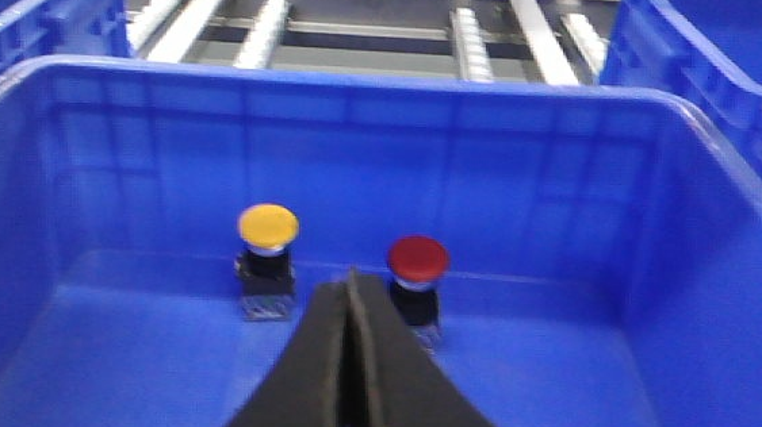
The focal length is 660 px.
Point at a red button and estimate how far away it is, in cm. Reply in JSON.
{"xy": [416, 257], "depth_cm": 39.7}
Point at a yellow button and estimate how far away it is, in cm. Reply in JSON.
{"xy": [265, 224], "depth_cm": 41.5}
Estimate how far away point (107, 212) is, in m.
0.48
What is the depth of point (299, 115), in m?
0.42
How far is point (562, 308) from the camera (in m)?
0.46
